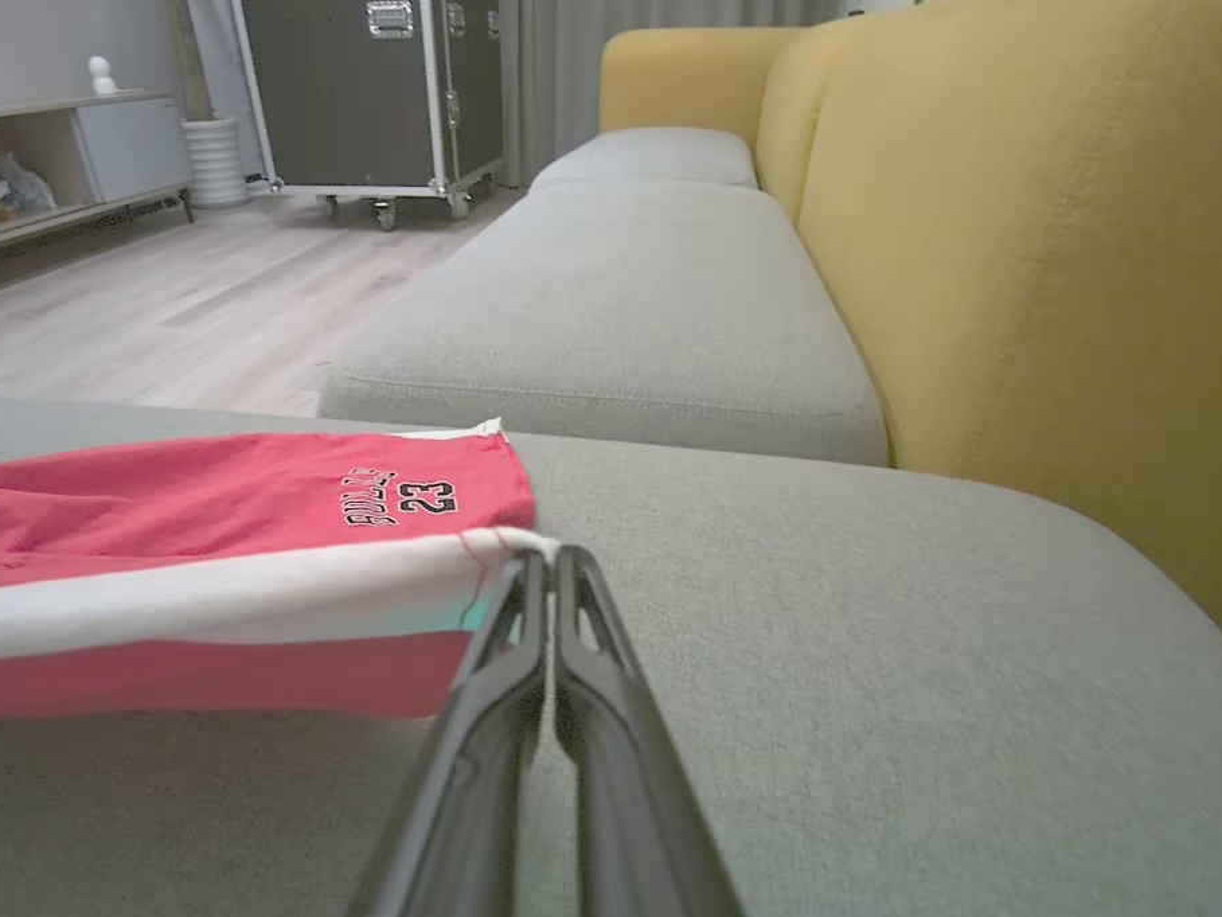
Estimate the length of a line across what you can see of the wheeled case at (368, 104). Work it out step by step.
True size ≈ 102.7 cm
Edge pixels: (253, 104), (500, 104)
Size in pixels = 500 − 253 = 247 px
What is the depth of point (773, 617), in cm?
30.3
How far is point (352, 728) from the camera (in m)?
0.251
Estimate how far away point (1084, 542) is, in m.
0.381
